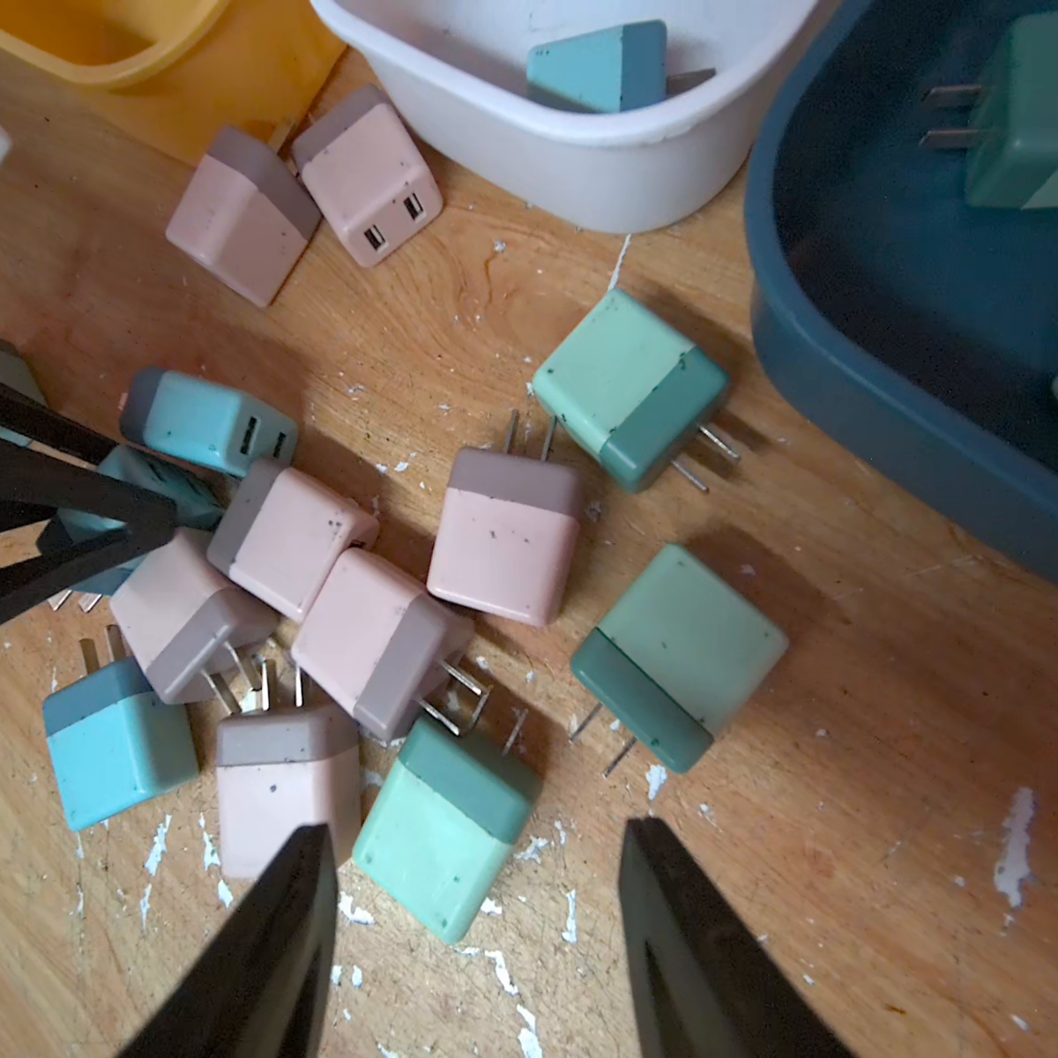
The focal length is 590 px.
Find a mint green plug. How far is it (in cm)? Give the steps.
Position in the image: (440, 823)
Opposite edges: (379, 791), (506, 862)
Size in pixels = √((506 - 379)² + (862 - 791)²) = 145 px
Actual size ≈ 4.1 cm
Depth = focal length × actual size / size in pixels = 590 × 4.1 / 145 = 16.7 cm
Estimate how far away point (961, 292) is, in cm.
17.7
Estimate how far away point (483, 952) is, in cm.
18.7
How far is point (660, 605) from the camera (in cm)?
16.4
